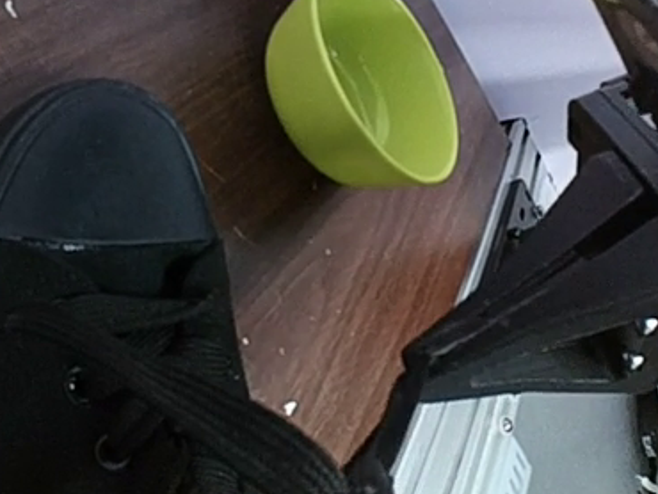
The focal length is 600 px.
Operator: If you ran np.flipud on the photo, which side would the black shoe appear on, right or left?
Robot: left
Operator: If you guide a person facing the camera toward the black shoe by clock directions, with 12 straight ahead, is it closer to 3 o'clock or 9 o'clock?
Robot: 3 o'clock
